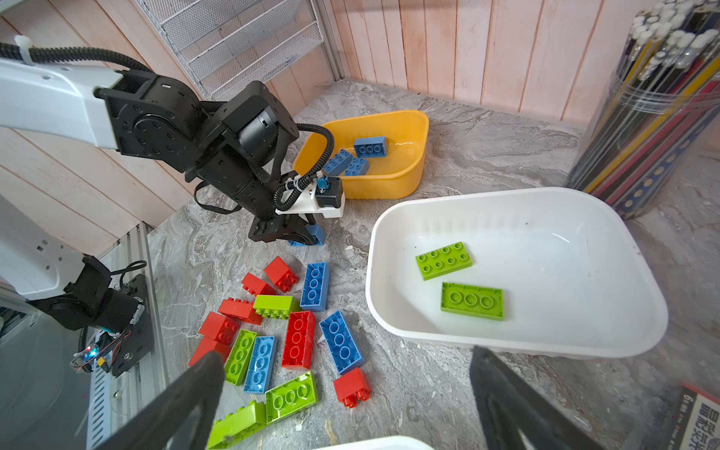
> Estimate the camera's range to pixel column 133, row 57.
[1] 56.1 cm
[2] 122.9 cm
[3] 11.7 cm
[4] 25.6 cm
[1] 56.1 cm
> Does pixel column 271, row 337 lie beyond 61 cm of the camera?
[1] Yes
[2] No
[2] No
> Compared with pixel column 258, row 96, is pixel column 272, row 291 closer to the camera?
[1] Yes
[2] No
[2] No
